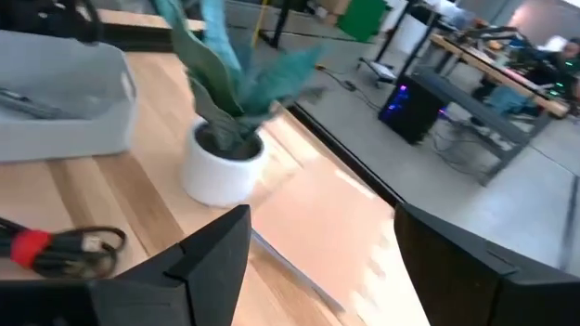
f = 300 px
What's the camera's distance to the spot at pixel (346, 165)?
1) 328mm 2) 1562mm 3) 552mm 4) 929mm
3)
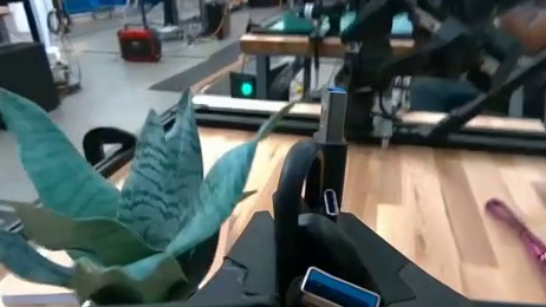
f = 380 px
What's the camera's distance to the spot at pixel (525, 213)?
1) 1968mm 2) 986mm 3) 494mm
3)
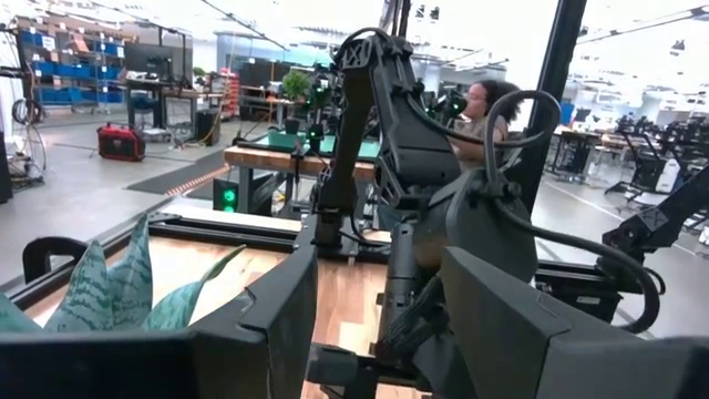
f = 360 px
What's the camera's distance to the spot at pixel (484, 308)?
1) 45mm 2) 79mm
2)
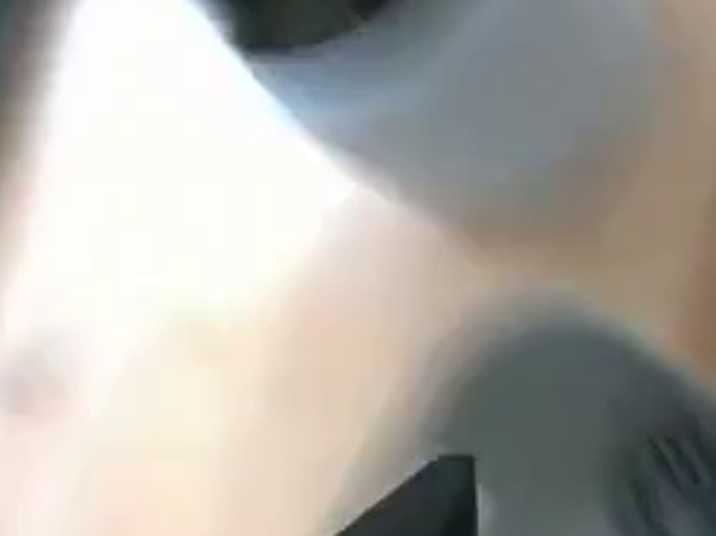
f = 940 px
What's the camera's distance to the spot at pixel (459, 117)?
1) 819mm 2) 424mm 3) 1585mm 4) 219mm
4)
